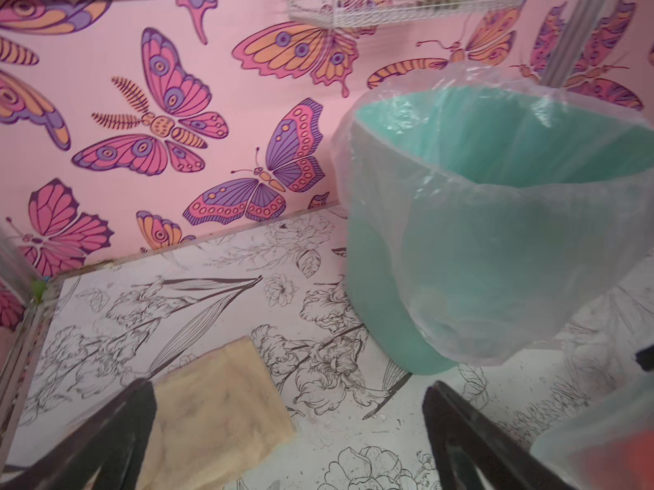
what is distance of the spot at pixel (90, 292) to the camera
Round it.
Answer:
42 centimeters.
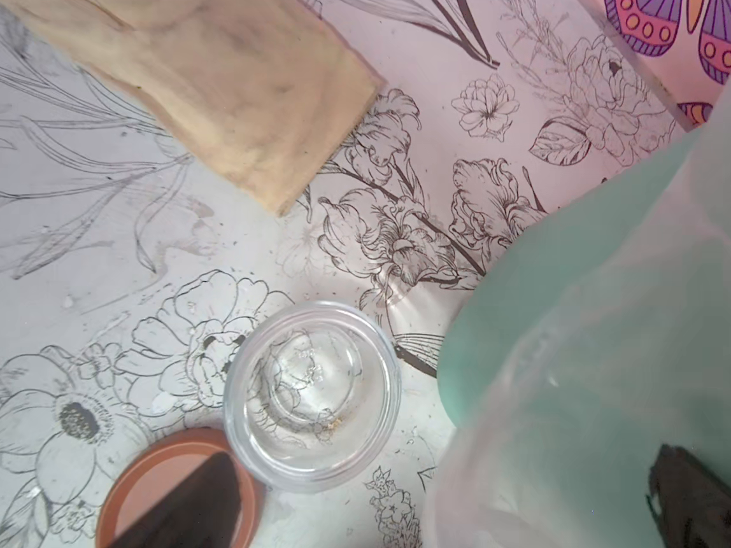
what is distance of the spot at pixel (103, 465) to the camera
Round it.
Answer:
30 centimeters.
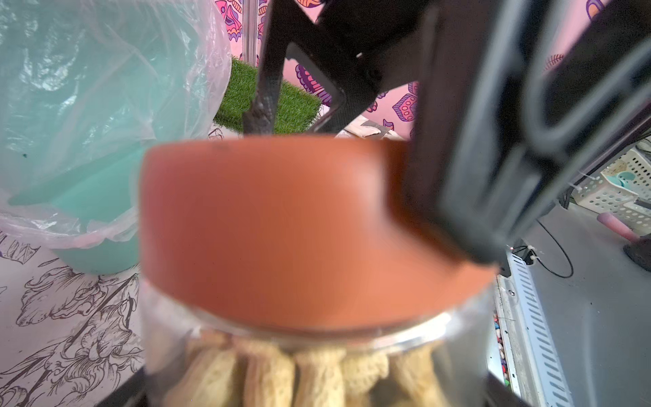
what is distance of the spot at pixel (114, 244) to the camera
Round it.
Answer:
24 centimeters.
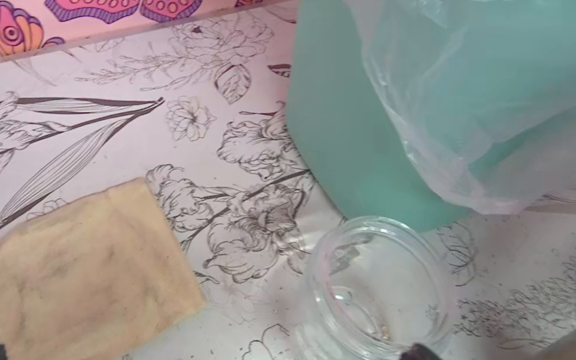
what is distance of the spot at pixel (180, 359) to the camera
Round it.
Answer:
30 centimeters.
